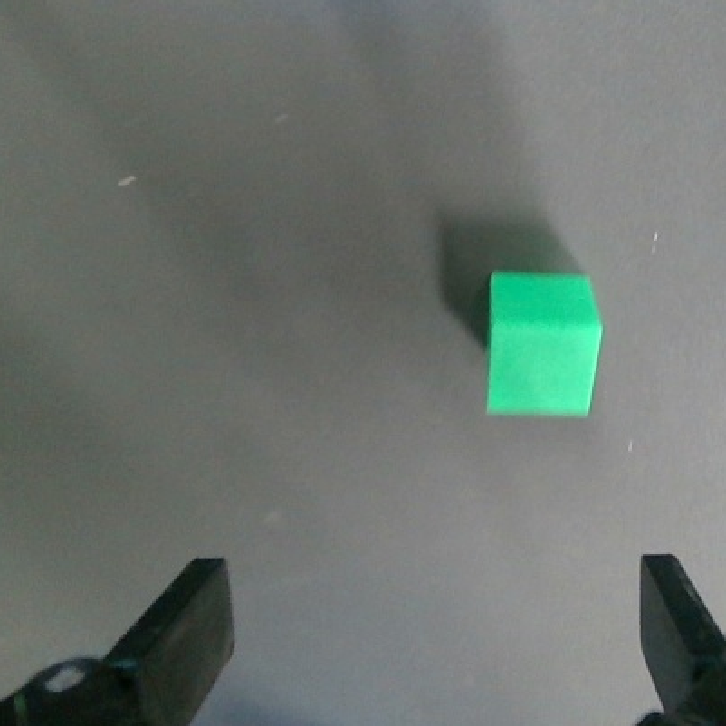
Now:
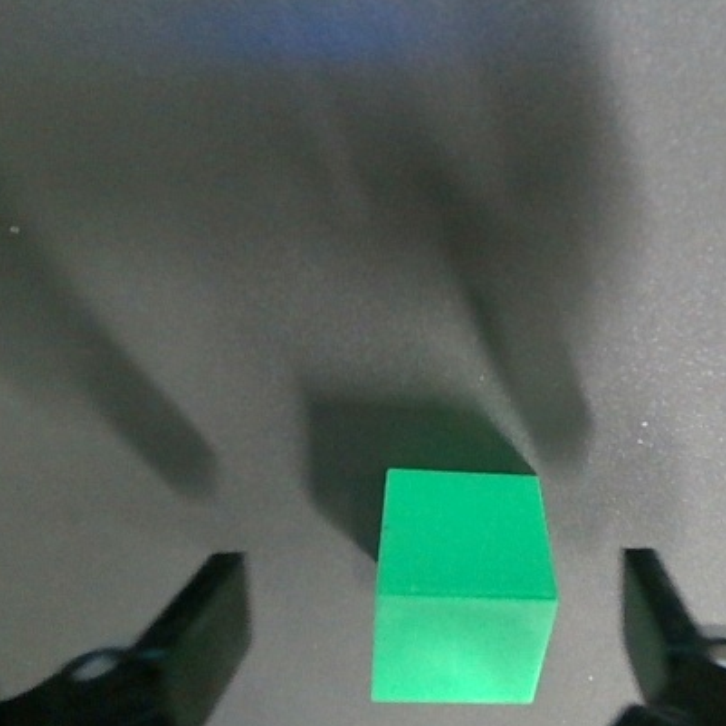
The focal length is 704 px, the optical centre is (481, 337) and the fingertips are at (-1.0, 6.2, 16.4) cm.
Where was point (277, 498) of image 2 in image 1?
[417, 301]
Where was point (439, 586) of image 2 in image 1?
[529, 323]
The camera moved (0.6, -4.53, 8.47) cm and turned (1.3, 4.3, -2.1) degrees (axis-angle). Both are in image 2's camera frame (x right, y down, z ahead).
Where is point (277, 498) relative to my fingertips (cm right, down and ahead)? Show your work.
Same point in image 1: (417, 301)
Lens distortion: small
Corrected for the turn = (417, 301) rotated by (-1.3, -4.3, 2.1) degrees = (364, 313)
Disparity in y = 313 - 498 = -185 px
Pixels from centre = 313 - 337 = -24 px
Depth = (focal length * move down - pixels from centre * move ahead) / disparity = (704 * (-4.53) - (-24) * 8.47) / (-185) = (-3189.12 - (-203.28)) / (-185) = -2985.84 / (-185) = 16.1 cm
Right of the camera = (x - centre x) * depth / focal length = (277 - 481) * 16.1 / 704 = -4.7 cm
Down from the camera = (y - centre y) * depth / focal length = (498 - 337) * 16.1 / 704 = 3.7 cm
From the fingertips = (right, down, depth) - fingertips = (-4.7, 3.7, 16.1) - (-1.0, 6.2, 16.4) = (-3.7, -2.5, -0.3) cm
Is that point where the fingertips would close? no
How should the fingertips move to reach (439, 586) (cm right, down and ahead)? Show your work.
Same point in image 1: (529, 323)
Lens distortion: small
Corrected for the turn = (529, 323) rotated by (-1.3, -4.3, 2.1) degrees = (476, 340)
Disparity in y = 340 - 586 = -246 px
Pixels from centre = 340 - 337 = 3 px
Depth = (focal length * move down - pixels from centre * move ahead) / disparity = (704 * (-4.53) - 3 * 8.47) / (-246) = (-3189.12 - 25.41) / (-246) = -3214.53 / (-246) = 13.1 cm
Right of the camera = (x - centre x) * depth / focal length = (439 - 481) * 13.1 / 704 = -0.8 cm
Down from the camera = (y - centre y) * depth / focal length = (586 - 337) * 13.1 / 704 = 4.6 cm
From the fingertips = (right, down, depth) - fingertips = (-0.8, 4.6, 13.1) - (-1.0, 6.2, 16.4) = (0.2, -1.6, -3.3) cm
Is that point where the fingertips would close? no
